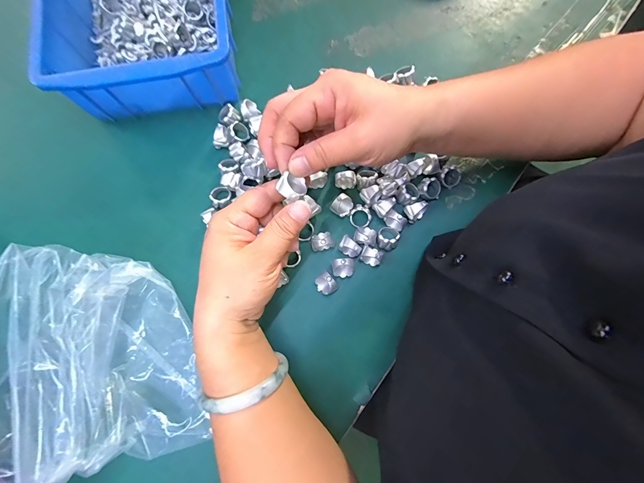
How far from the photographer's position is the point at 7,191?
0.328m

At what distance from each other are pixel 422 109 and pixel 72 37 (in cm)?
36.6

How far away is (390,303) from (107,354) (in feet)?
0.874

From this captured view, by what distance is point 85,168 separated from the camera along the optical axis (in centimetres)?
33.7

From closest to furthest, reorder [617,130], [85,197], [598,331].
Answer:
1. [598,331]
2. [617,130]
3. [85,197]

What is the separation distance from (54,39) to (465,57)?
428 mm

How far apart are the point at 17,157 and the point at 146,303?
0.237 metres

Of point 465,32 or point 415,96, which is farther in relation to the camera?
point 465,32

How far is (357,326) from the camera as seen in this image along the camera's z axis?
0.287 metres

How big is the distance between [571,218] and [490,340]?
8.2cm

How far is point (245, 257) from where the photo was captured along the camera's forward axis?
0.676ft

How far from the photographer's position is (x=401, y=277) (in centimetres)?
29.5

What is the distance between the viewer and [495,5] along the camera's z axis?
0.356 m

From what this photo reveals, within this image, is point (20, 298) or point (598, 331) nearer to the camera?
point (598, 331)

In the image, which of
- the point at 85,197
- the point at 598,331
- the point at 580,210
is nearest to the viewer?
the point at 598,331

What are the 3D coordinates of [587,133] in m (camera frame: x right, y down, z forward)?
(0.206, -0.084, 0.235)

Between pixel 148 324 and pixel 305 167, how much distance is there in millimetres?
218

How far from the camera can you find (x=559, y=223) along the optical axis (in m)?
0.170

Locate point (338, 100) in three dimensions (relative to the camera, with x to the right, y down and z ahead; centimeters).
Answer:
(1.1, -9.2, 19.8)

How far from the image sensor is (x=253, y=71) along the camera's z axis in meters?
0.340

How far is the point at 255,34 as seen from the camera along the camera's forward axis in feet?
1.157

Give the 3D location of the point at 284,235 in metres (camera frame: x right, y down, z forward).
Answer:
(-0.026, -0.004, 0.215)

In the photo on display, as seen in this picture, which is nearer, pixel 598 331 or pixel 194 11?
pixel 598 331
